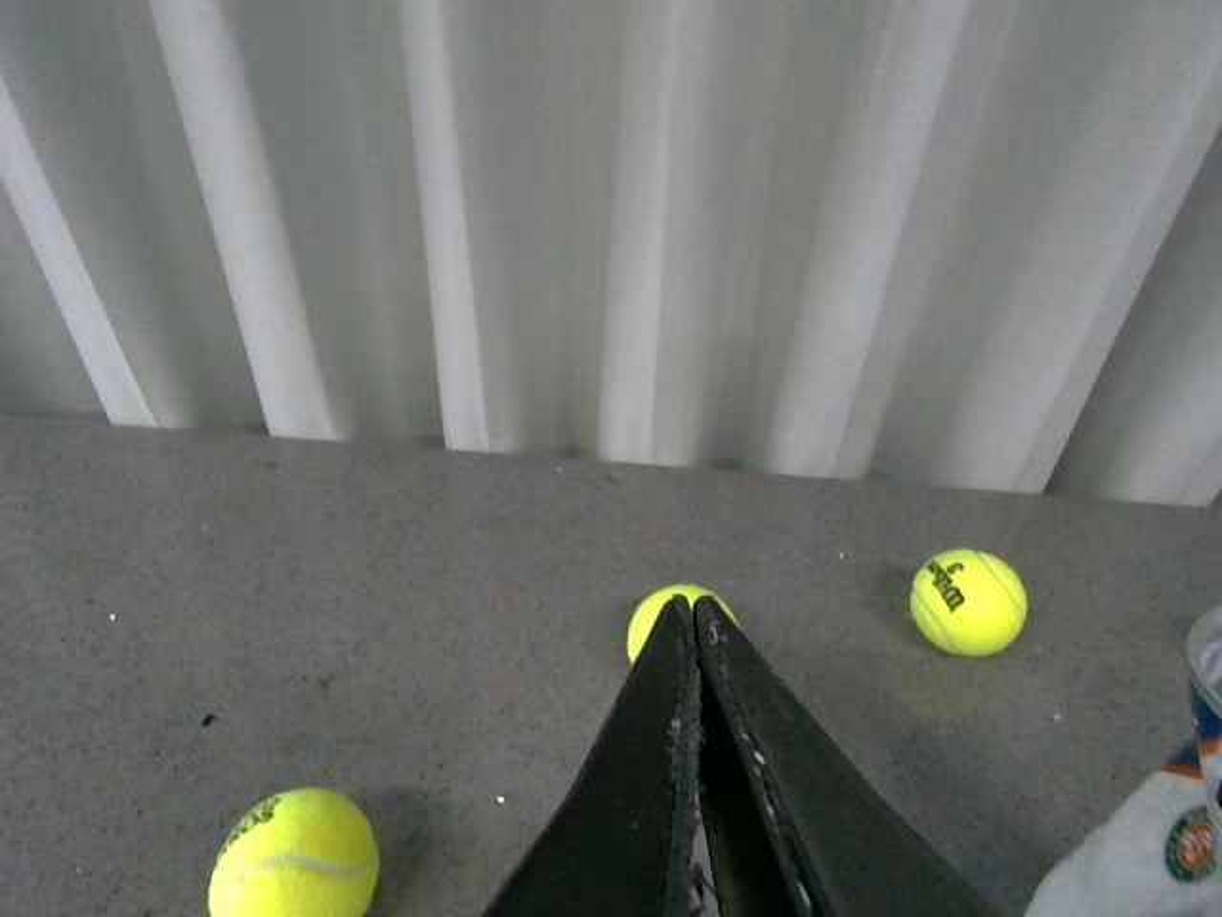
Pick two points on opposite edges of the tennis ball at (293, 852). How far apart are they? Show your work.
Actual span ≈ 6.4 cm
Edge pixels: (220, 852), (377, 852)
Span in pixels = 377 - 220 = 157 px
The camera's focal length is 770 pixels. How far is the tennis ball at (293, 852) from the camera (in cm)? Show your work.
Depth = focal length * actual span / span in pixels = 770 * 6.4 / 157 = 31.4 cm
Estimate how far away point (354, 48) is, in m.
0.499
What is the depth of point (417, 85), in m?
0.489
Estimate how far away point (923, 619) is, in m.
0.494
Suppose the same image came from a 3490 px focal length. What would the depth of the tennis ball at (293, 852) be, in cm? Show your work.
Depth = focal length * actual span / span in pixels = 3490 * 6.4 / 157 = 142.3 cm
